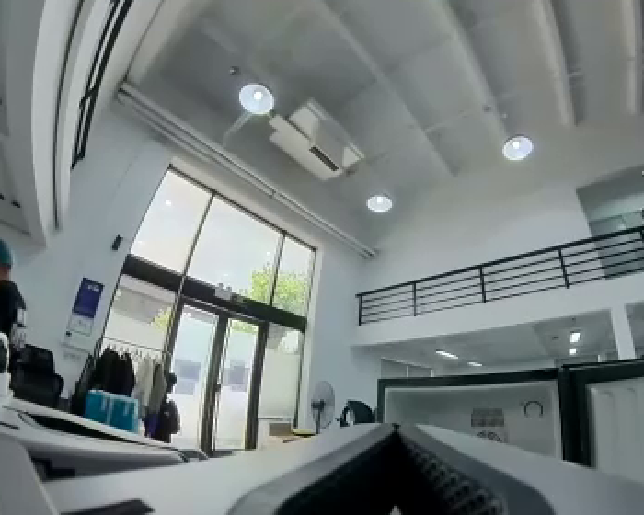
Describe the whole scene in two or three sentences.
This is a tall indoor space with white walls, round ceiling lights and a large window with glass doors. Clothes hang on a rack near the doors, and a standing fan is nearby. An upper level with a black railing runs along the right side.
How far into the scene is the spot at (x=576, y=56), counting from the camera?
2.72 metres
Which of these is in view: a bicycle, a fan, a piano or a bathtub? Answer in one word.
Fan
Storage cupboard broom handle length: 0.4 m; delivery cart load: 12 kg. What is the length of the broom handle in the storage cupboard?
The broom handle is 0.4 m long.
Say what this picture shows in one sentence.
It shows a bright, high-ceilinged room seen from a low angle, with tall glass doors on the left and a railed upper level on the right.
How far into the scene is the point at (x=495, y=420), counting from the camera?
0.51 metres
Distance of the point at (x=495, y=420) relative to the spot at (x=328, y=225)?
5.12 metres
